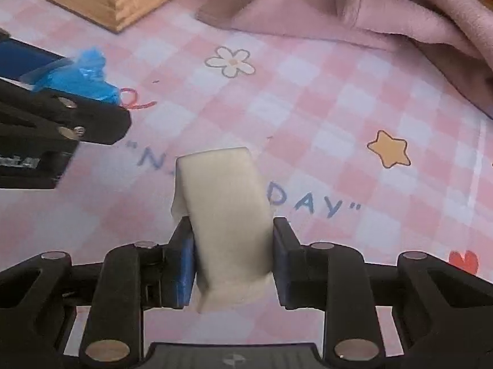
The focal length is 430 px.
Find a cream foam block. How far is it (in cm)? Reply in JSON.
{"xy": [226, 215], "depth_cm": 13.2}
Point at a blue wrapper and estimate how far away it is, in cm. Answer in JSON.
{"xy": [84, 76], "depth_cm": 18.5}
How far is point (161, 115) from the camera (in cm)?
29.4
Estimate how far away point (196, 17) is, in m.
0.373
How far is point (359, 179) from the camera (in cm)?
27.9
